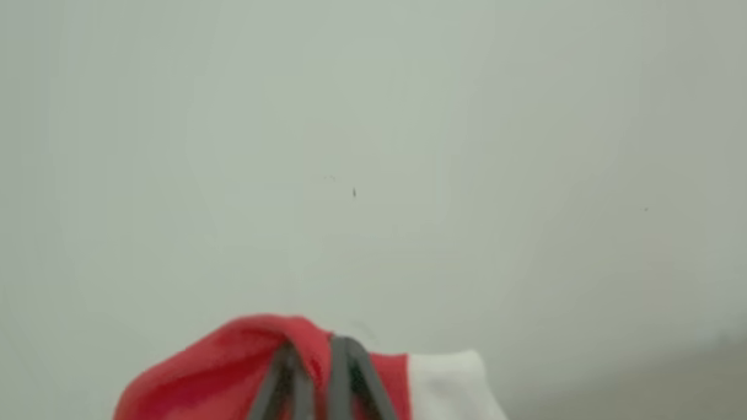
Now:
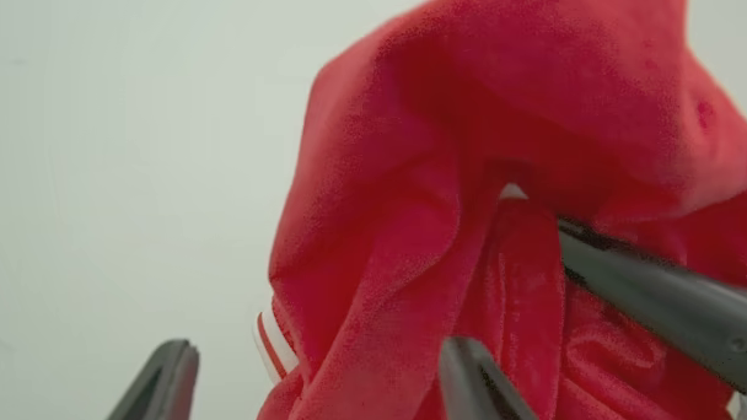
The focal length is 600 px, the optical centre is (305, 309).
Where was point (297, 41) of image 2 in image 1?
[269, 149]
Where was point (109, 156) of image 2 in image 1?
[90, 273]
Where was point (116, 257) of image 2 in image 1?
[100, 371]
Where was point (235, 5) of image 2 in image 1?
[206, 121]
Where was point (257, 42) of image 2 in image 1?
[230, 153]
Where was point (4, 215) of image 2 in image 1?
out of view
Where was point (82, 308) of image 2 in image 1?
out of view
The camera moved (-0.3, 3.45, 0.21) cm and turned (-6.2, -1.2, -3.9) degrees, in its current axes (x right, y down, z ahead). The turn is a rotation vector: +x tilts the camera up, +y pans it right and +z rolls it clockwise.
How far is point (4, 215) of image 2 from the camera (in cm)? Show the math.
In image 1: out of view, so can't triangulate
Depth ≈ 51.8 cm
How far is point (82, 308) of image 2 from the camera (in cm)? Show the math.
In image 1: out of view, so can't triangulate
Depth ≈ 58.0 cm
